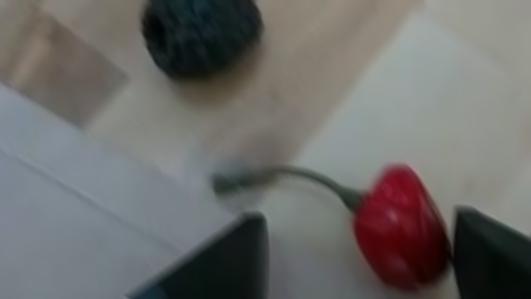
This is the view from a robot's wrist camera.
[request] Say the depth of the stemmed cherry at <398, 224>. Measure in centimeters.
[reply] 10.3 cm
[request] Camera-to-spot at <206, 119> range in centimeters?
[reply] 12.5 cm
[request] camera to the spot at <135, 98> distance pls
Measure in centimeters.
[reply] 12.7 cm
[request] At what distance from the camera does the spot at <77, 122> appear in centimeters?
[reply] 12.4 cm
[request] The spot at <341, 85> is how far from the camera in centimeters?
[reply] 12.6 cm
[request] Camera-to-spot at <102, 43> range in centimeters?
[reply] 13.2 cm
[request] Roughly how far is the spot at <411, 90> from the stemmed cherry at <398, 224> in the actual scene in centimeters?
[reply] 3.8 cm
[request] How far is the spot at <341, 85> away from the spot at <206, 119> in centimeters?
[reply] 3.3 cm
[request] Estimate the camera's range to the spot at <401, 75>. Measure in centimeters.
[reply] 12.6 cm
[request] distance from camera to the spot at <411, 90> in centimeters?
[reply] 12.5 cm
